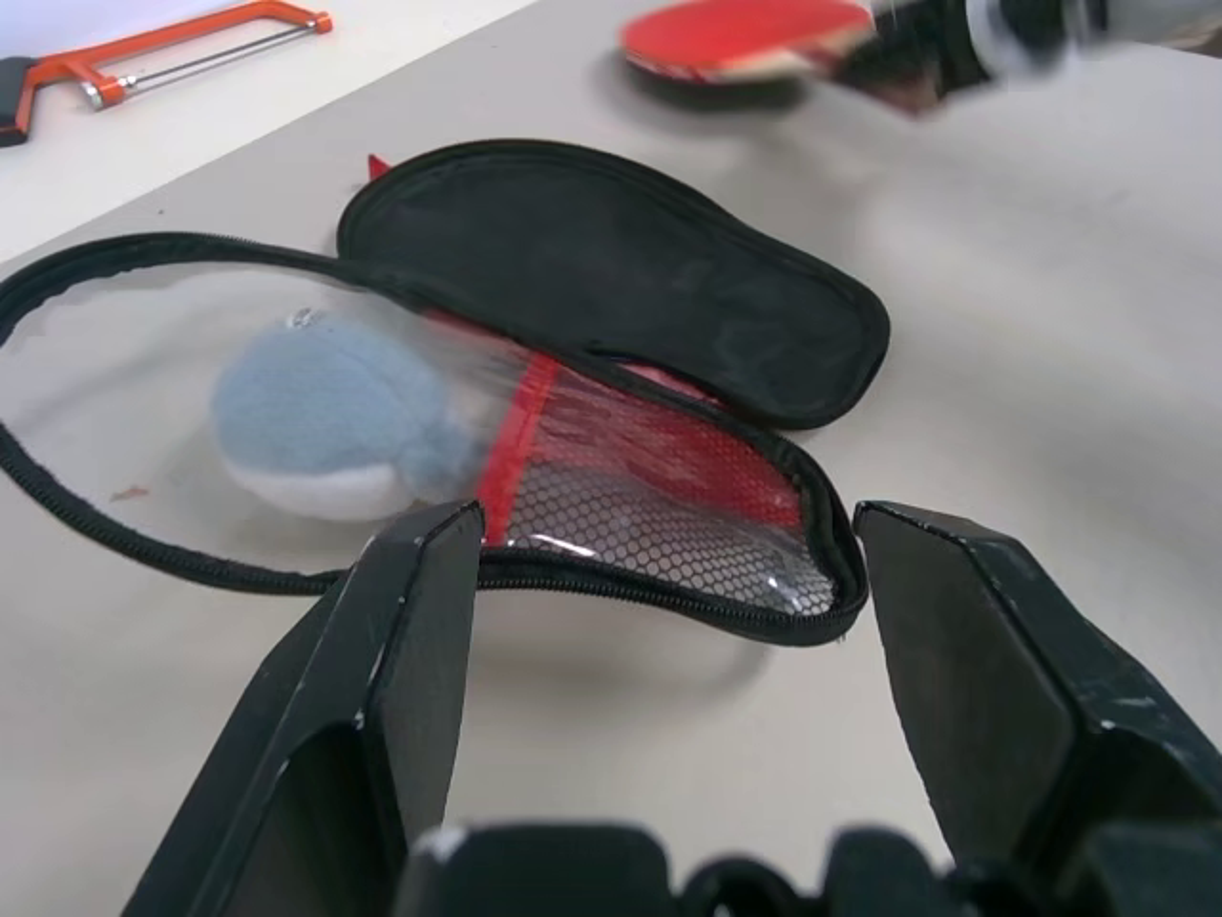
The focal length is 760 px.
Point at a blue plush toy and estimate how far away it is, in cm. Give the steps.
Location: (325, 413)
Endpoints: (302, 515), (391, 337)
Size in pixels = √((391 − 302)² + (515 − 337)²) = 199 px
True size ≈ 6.3 cm
Distance from the camera = focal length × true size / size in pixels = 760 × 6.3 / 199 = 24.1 cm
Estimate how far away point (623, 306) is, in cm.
33.1
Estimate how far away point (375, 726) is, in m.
0.060
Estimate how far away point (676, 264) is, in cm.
35.2
